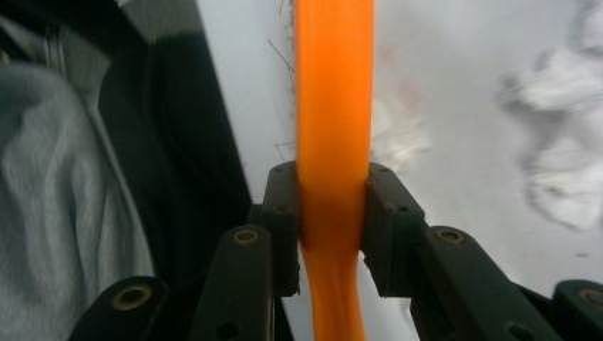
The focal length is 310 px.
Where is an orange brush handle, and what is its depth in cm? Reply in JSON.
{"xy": [333, 22], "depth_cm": 8.0}
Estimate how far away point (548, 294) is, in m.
0.148
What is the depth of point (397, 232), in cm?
7.5
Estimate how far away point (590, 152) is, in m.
0.152
